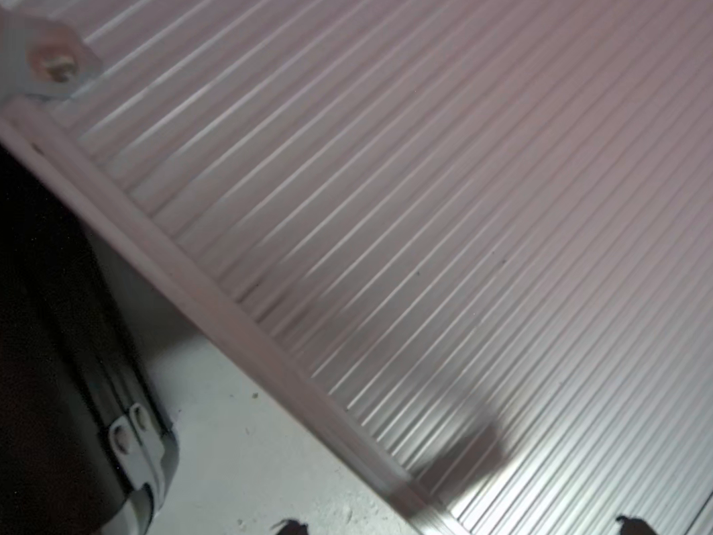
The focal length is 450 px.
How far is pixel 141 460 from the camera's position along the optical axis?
10.9cm

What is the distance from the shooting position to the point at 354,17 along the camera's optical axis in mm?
92

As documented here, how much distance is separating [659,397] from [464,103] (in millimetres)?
86

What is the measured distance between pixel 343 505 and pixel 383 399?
0.09 metres

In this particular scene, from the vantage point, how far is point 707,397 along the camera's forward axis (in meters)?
0.11

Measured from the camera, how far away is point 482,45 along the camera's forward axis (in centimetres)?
9.7

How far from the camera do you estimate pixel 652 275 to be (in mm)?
104

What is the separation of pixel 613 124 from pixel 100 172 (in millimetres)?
107

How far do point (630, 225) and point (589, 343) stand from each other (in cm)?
3.0

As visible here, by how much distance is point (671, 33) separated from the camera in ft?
0.35

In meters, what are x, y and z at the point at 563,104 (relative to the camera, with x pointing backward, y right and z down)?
(-0.100, 0.049, -0.036)

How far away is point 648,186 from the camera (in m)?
0.10

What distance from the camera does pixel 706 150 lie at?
108 millimetres

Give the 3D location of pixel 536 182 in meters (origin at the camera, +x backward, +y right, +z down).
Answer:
(-0.098, 0.042, -0.018)

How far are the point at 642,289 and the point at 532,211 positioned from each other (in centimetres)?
3.8

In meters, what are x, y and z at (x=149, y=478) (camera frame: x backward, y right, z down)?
(-0.110, -0.044, 0.044)

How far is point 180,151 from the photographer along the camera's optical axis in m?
0.08
